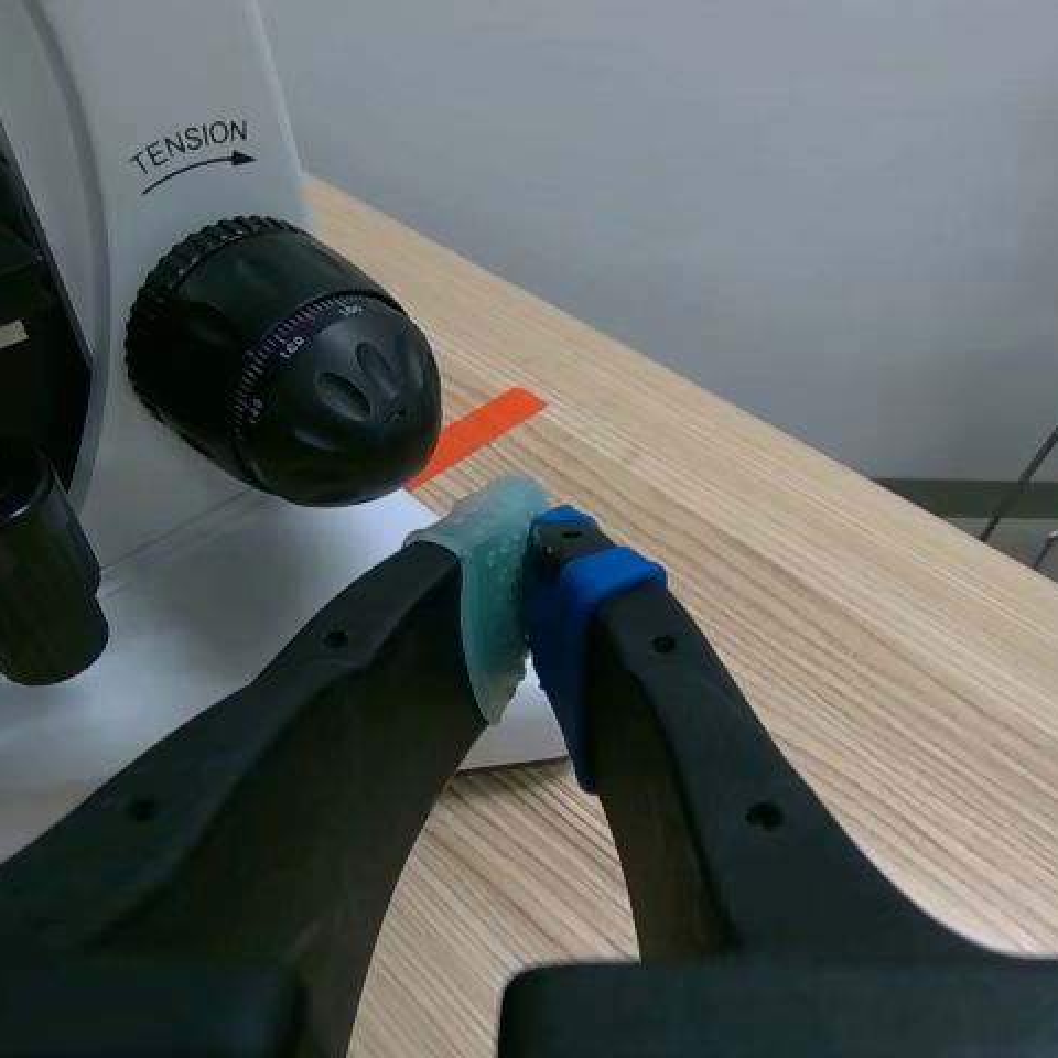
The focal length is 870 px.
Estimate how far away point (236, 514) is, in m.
0.237
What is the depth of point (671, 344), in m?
1.191
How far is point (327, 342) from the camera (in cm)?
17.6
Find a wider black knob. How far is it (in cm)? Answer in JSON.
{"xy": [223, 333], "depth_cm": 17.7}
